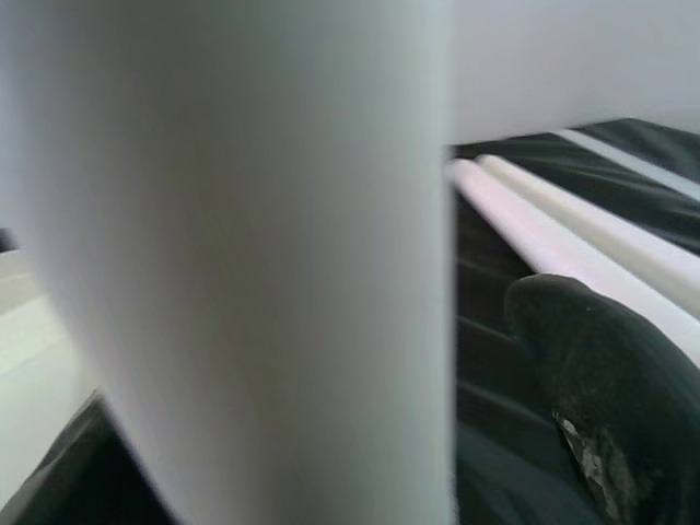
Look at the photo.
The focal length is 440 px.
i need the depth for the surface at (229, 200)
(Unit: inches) 2.5 in
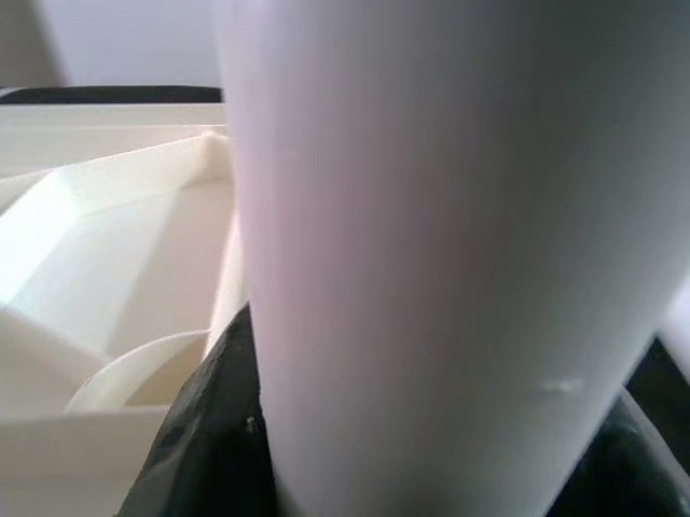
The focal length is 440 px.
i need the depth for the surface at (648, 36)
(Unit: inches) 1.4 in
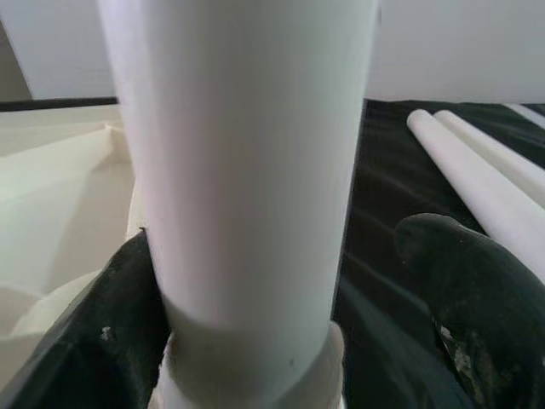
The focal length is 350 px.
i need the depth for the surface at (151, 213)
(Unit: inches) 2.4 in
